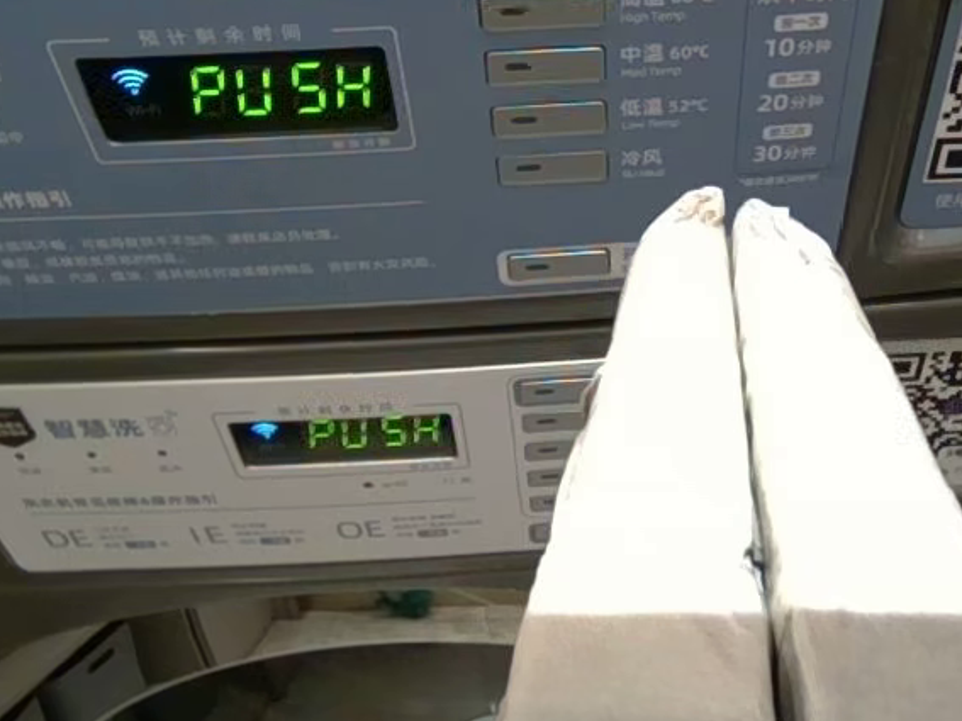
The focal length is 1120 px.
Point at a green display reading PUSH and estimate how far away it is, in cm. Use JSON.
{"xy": [284, 90], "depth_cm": 25.5}
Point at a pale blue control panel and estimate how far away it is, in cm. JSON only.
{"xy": [50, 145], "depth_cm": 26.3}
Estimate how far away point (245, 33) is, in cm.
24.3
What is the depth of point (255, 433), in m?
0.35
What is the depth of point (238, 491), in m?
0.37
